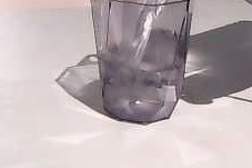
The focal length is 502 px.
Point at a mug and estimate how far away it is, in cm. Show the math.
Pixel: (140, 49)
Edge pixels: (96, 45), (187, 52)
Span in the image = √((187 − 96)² + (52 − 45)²) = 91 px
Actual span ≈ 7.4 cm
Distance = focal length × actual span / span in the image = 502 × 7.4 / 91 = 40.8 cm
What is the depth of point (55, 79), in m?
0.498
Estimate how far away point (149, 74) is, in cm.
40.8
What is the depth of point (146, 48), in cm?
39.3
